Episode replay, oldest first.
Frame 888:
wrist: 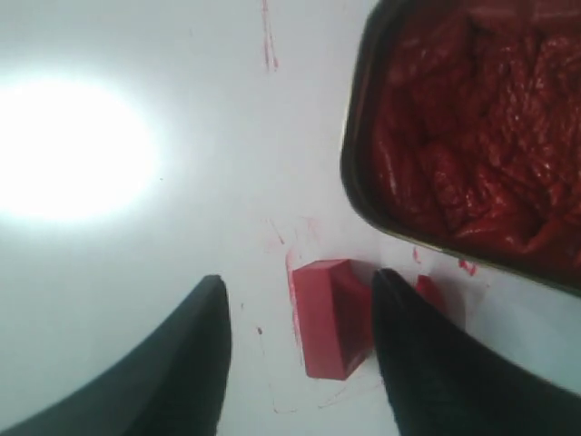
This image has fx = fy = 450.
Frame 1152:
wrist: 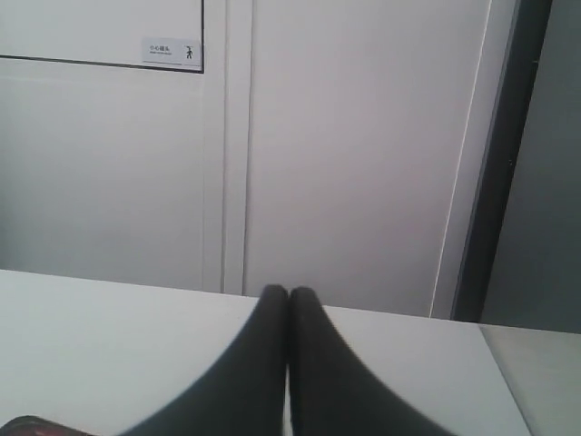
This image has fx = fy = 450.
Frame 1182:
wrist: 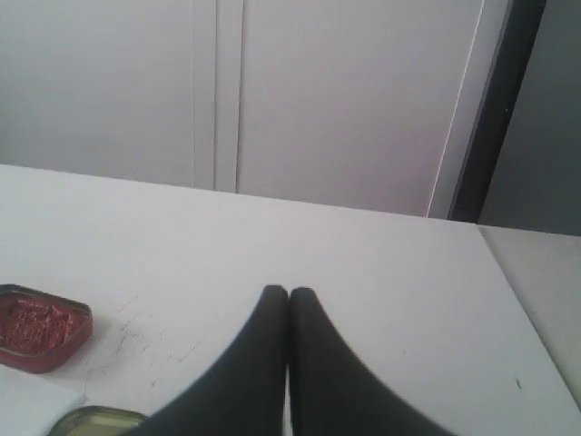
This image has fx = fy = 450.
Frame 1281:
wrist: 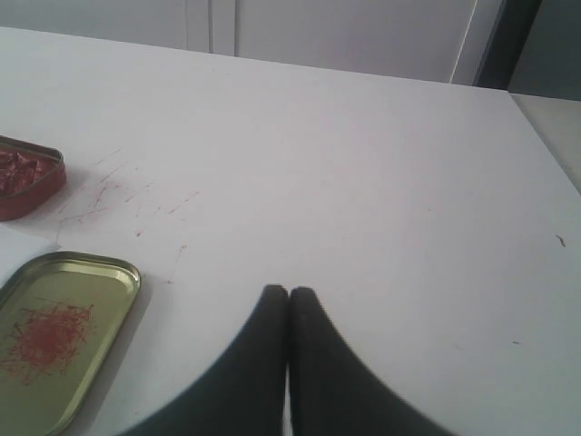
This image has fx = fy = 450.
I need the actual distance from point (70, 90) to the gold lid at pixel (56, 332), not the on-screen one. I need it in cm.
35.1
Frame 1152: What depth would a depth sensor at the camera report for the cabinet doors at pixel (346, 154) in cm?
101.3
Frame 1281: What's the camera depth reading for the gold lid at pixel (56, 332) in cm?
28.0
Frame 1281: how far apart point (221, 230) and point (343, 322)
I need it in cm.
12.5
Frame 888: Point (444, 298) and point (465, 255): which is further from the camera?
point (444, 298)
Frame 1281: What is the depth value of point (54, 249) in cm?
33.6
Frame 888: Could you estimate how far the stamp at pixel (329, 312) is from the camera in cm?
15.6
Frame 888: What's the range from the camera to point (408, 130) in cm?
14.9
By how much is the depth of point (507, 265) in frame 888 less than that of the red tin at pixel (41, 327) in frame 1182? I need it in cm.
33.3
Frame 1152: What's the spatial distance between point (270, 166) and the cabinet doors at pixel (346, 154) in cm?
17.7
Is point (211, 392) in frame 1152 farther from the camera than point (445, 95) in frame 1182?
no
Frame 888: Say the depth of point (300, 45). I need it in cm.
18.8
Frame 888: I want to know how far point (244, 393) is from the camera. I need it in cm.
21.8
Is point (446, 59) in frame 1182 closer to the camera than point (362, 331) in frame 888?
no
